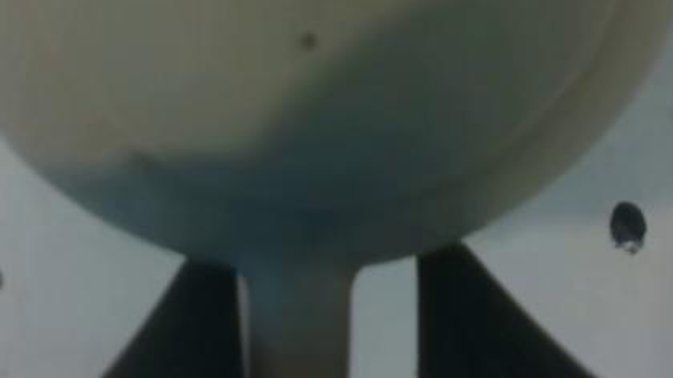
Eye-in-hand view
<question>How far is the handle from the end of the gripper fingers, in centimeters? Roughly is fine. Answer in JSON.</question>
<answer>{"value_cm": 1}</answer>
